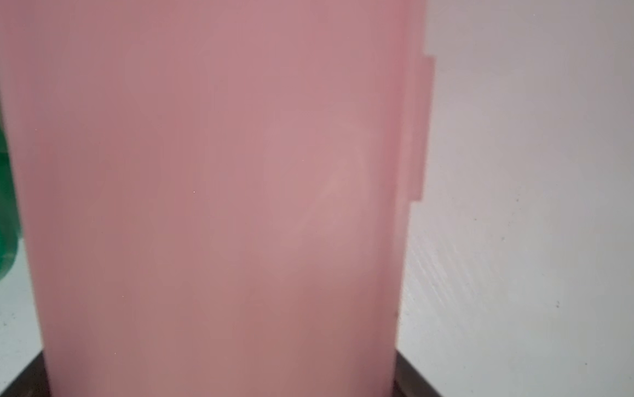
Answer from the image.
Q1. What's the depth to the surface at (523, 142)?
1) 0.68 meters
2) 0.33 meters
3) 0.47 meters
4) 0.23 meters
A1. 4)

Q2. the depth at the surface at (64, 352)?
1) 0.07 meters
2) 0.11 meters
A2. 1)

Q3. Find the distance between the surface at (442, 31) and the surface at (515, 209).
1) 0.42 meters
2) 0.20 meters
3) 0.05 meters
4) 0.10 meters
A3. 4)

Q4. If you stretched a string from the surface at (441, 78) straight to the surface at (64, 352), how long would it be?
1) 0.36 meters
2) 0.21 meters
A4. 2)

Q5. Please determine how far apart the surface at (444, 181) and the surface at (571, 360) are.
1) 0.12 meters
2) 0.18 meters
A5. 1)

Q6. Which is further into the scene, the surface at (571, 360) or the surface at (442, 31)?
1) the surface at (571, 360)
2) the surface at (442, 31)
A6. 1)

Q7. 0.1 meters: is the surface at (444, 181) farther than that from the camera?
1) Yes
2) No
A7. 1)

